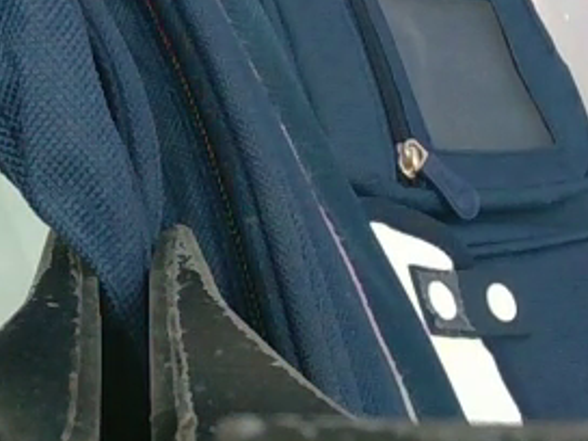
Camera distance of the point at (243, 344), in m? Close to 0.096 m.
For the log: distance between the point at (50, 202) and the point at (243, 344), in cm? About 3.6 cm apart.
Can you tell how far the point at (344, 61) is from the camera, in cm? I'd say 39.4 cm.
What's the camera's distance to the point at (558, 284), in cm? It's about 39.5 cm away.
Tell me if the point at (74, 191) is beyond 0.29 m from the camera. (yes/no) no
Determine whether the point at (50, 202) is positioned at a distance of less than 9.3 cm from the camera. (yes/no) no
